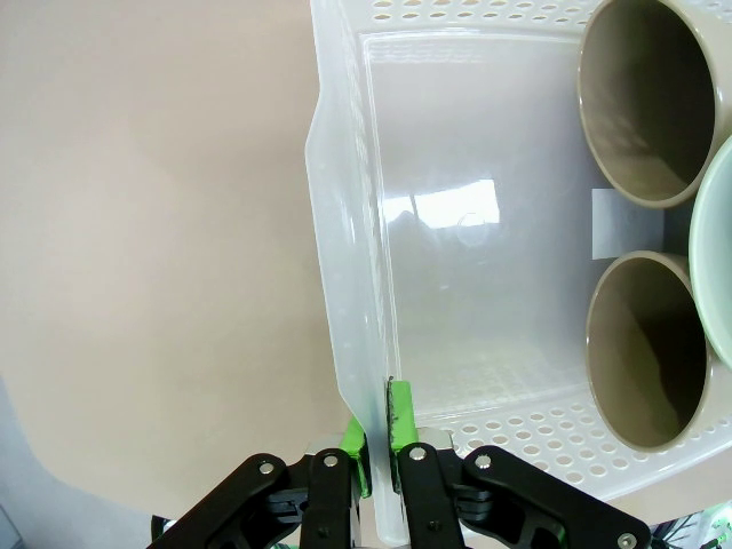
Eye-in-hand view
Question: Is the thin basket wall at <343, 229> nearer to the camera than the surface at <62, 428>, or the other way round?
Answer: The thin basket wall at <343, 229>

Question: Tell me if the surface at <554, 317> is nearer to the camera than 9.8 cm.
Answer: No

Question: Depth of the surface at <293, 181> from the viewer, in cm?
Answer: 22.1 cm

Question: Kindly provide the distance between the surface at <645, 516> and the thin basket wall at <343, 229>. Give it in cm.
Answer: 35.4 cm

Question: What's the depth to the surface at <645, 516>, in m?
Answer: 0.252 m

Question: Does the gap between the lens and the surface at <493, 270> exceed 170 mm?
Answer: Yes

